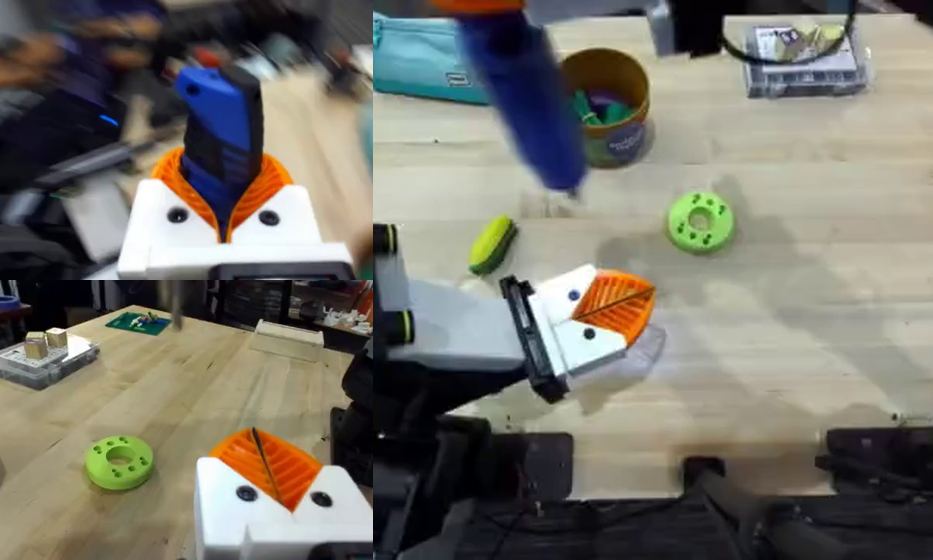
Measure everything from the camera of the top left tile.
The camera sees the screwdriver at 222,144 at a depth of 0.160 metres.
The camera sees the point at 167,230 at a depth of 0.124 metres.
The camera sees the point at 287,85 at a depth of 0.845 metres.
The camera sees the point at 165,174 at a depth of 0.162 metres.
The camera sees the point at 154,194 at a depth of 0.142 metres.
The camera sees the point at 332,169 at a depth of 0.585 metres.
